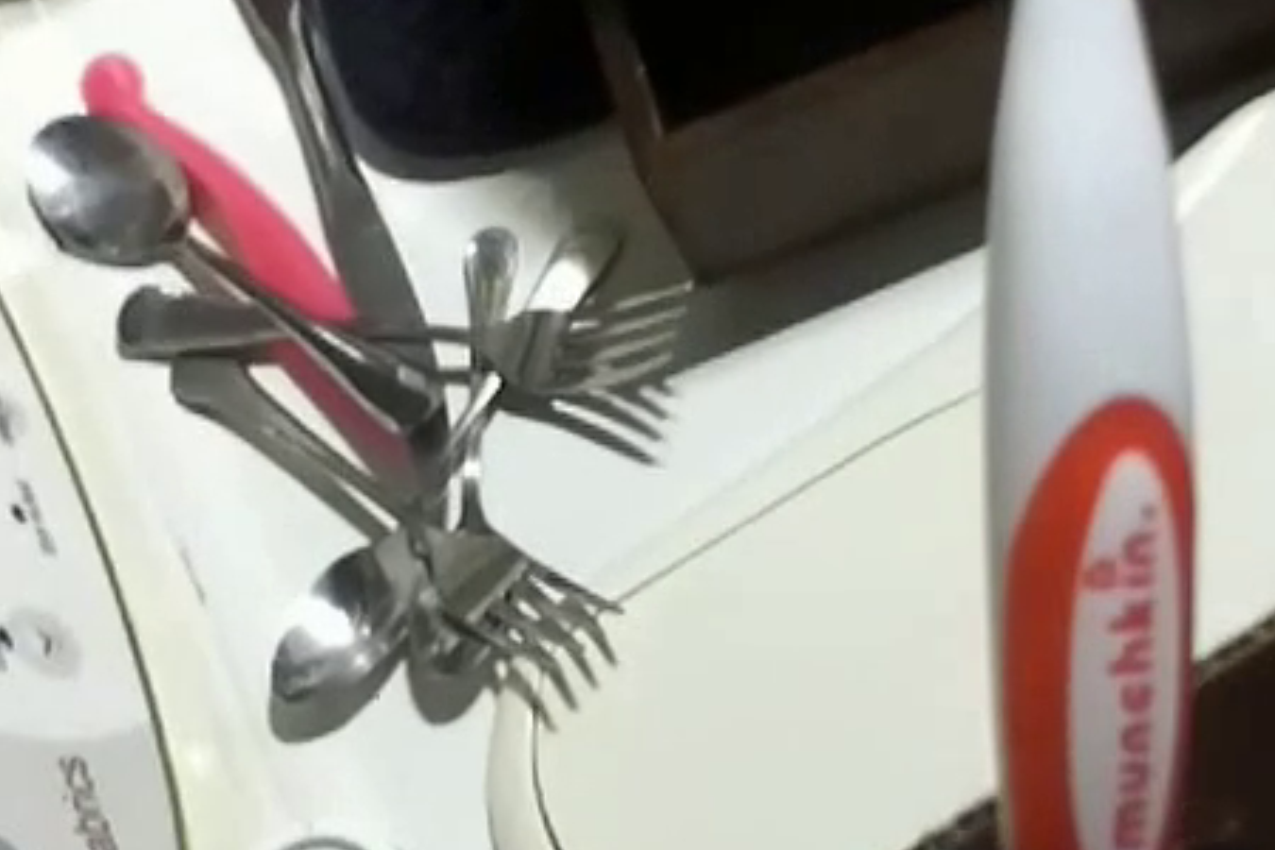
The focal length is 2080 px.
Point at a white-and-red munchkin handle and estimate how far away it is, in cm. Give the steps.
Pixel: (1092, 497)
Endpoints: (991, 543), (1193, 536)
Size in pixels = √((1193 − 991)² + (543 − 536)²) = 202 px
Physical size ≈ 1.5 cm
Distance = focal length × physical size / size in pixels = 2080 × 1.5 / 202 = 15.4 cm
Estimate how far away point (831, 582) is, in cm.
48.6
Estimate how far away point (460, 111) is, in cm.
57.0
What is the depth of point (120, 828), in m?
0.497
